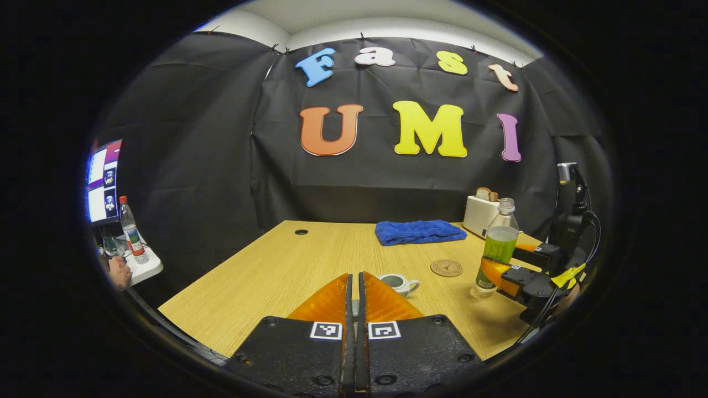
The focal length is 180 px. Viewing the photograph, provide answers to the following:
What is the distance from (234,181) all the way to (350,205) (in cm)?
54.2

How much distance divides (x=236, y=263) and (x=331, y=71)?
1.03m

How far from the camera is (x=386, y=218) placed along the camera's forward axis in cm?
72.6

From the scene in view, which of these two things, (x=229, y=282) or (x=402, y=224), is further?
(x=402, y=224)

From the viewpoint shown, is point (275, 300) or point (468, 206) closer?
point (275, 300)

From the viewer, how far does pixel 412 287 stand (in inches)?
11.70

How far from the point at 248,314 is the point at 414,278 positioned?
34.6 centimetres

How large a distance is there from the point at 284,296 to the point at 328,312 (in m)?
0.26

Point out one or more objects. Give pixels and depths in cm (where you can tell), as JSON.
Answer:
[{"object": "round brown coaster", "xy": [447, 268], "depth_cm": 36.5}, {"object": "white toaster", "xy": [480, 215], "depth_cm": 52.9}, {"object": "teapot", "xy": [399, 283], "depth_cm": 26.9}, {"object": "blue towel", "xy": [418, 232], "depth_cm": 54.0}, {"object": "monitor", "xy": [102, 182]}]

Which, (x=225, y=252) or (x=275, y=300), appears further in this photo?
(x=225, y=252)

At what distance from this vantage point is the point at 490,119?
57.1 cm

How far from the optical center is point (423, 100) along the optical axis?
62.8 centimetres

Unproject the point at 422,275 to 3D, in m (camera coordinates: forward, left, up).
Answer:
(0.357, -0.161, -0.192)

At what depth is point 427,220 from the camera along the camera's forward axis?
2.315 feet

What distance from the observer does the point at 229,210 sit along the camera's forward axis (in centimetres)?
64.7

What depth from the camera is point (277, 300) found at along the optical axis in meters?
0.25

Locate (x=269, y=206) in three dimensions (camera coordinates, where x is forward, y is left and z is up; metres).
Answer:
(0.785, 0.404, -0.023)

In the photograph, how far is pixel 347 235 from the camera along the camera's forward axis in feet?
2.02
